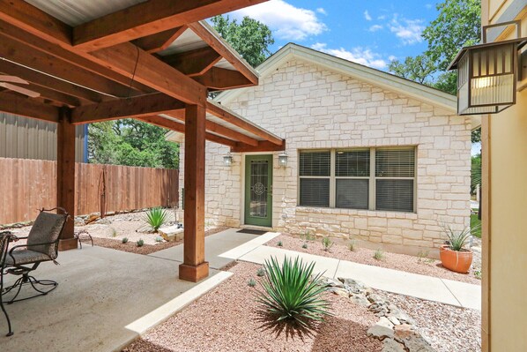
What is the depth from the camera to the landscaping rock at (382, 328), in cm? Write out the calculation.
Edge pixels: (367, 331), (394, 331)
Actual size across the view ≈ 28.2 cm
Size in the image = 394 − 367 = 27 px
Focal length ≈ 250 px
Depth = focal length × actual size ÷ size in the image = 250 × 28.2 ÷ 27 = 261.1 cm
